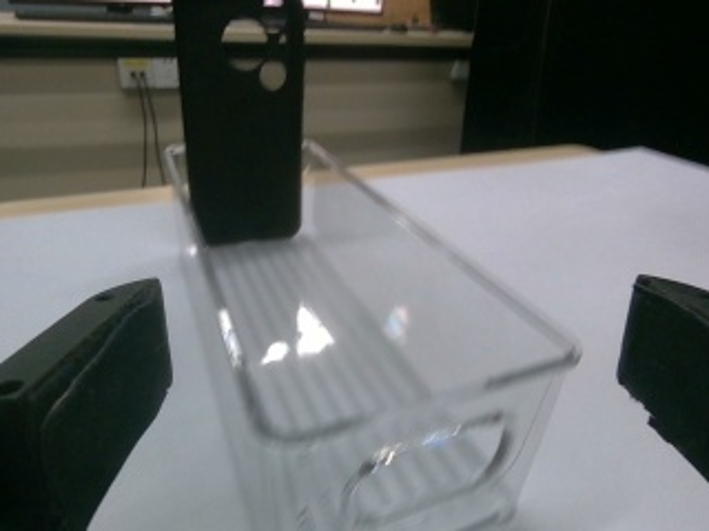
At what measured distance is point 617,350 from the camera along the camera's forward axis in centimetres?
27.2

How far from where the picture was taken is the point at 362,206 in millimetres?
266

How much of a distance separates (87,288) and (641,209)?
19.38 inches

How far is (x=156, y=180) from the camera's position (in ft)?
4.821

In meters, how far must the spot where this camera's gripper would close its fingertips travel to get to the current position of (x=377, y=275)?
0.153

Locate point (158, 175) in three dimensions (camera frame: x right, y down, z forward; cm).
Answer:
(-60.3, -27.6, 146.5)

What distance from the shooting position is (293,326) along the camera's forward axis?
0.275 m

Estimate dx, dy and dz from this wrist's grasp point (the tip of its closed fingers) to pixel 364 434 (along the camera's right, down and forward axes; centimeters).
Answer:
(-0.5, 3.5, 0.7)

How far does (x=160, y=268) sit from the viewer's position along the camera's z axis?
327 millimetres

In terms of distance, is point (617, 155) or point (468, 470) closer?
point (468, 470)

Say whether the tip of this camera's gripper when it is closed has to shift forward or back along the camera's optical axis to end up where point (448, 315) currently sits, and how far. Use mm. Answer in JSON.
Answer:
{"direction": "forward", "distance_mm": 91}

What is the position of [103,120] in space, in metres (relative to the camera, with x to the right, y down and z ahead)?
(-0.702, -0.405, 1.323)

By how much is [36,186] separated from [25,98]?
0.238 metres

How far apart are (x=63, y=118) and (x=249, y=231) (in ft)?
3.998

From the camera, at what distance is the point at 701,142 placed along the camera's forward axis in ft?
3.550

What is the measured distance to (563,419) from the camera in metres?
0.223

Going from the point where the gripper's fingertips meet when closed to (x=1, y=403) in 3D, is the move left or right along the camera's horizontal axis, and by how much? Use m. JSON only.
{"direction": "left", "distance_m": 0.049}

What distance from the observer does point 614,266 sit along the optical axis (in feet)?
1.201

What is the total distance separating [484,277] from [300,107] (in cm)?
19.9

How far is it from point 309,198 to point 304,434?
0.844 feet

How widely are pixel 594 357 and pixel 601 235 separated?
18.5 centimetres

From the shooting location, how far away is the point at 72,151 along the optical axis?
4.322 feet

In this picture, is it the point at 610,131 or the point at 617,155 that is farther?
the point at 610,131

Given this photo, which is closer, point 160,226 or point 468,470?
point 468,470

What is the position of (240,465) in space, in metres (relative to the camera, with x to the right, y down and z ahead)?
(-0.047, 0.083, 0.197)

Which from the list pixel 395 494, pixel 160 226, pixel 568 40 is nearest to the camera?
pixel 395 494

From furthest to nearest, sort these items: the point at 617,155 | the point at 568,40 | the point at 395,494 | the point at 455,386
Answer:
the point at 568,40
the point at 617,155
the point at 455,386
the point at 395,494
